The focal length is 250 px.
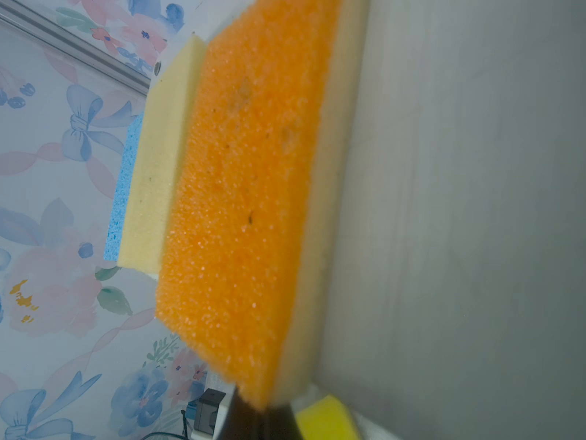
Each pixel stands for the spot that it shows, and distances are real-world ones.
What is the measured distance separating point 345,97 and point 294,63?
0.018 meters

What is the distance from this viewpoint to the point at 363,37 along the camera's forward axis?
78mm

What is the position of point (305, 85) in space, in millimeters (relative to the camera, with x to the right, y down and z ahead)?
(3, -34, 68)

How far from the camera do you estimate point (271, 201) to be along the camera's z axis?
0.224ft

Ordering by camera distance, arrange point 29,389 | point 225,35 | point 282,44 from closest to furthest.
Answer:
point 282,44 → point 225,35 → point 29,389

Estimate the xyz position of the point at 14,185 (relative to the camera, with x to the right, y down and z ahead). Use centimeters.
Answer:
(-49.8, -5.8, 37.5)

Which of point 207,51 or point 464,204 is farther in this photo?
point 207,51

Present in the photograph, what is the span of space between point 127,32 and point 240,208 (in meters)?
0.537

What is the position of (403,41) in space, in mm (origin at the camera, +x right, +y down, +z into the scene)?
(29, -45, 71)

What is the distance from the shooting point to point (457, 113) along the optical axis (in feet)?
0.197

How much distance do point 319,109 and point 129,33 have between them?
53.9cm

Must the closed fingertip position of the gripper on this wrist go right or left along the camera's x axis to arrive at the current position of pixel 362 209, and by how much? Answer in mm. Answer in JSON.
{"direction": "right", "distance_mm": 32}

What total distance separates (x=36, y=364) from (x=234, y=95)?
632 mm

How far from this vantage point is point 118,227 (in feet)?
0.608

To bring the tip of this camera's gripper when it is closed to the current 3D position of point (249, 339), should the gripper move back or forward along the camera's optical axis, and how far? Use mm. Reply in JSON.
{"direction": "back", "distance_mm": 28}

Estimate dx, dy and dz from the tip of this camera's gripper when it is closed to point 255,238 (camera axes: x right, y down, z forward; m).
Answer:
(0.003, -0.046, -0.023)

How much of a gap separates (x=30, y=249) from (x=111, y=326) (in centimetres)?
21.7

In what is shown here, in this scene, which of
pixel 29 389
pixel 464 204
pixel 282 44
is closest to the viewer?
pixel 464 204

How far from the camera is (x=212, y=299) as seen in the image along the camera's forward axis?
7.8cm

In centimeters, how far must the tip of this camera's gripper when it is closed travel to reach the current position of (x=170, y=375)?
69.2

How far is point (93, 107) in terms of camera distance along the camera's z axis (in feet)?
1.531

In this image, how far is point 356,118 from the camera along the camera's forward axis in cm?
7.5

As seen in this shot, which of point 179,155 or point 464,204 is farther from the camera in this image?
point 179,155

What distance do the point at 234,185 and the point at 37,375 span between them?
0.635m

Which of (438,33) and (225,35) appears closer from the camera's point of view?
(438,33)

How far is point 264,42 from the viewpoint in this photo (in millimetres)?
86

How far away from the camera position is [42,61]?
1.325ft
